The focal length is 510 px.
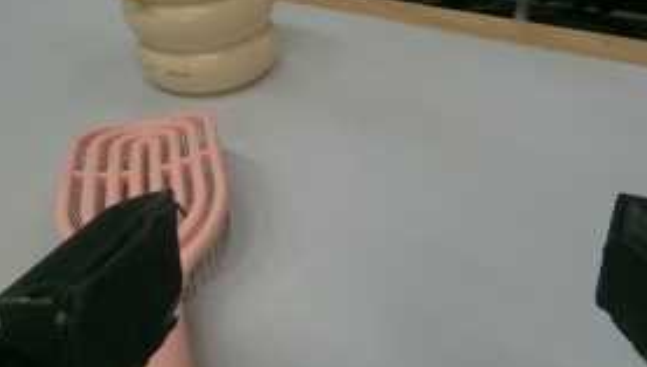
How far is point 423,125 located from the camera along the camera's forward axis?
31.7 centimetres

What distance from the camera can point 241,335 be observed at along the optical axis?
20.6 cm

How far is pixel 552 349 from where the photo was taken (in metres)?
0.192

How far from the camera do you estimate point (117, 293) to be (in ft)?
0.233

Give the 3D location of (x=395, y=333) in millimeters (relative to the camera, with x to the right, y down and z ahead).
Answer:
(29, 60, 203)

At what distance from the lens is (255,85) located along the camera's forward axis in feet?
1.197

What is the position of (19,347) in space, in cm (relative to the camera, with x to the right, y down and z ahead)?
(-3.6, 2.0, 6.2)

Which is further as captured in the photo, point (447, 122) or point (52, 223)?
point (447, 122)

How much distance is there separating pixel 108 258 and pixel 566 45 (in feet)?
1.505

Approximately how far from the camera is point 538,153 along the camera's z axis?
0.945 ft

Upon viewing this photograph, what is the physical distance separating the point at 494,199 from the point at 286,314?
0.404 feet

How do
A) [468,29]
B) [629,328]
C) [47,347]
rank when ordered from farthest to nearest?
[468,29] → [629,328] → [47,347]

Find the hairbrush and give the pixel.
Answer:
(143, 185)

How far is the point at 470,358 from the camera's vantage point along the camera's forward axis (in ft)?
0.629

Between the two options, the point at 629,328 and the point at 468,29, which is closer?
the point at 629,328

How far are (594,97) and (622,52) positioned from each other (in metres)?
0.126

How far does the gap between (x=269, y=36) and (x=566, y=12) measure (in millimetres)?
1888

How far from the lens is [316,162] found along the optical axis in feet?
0.960
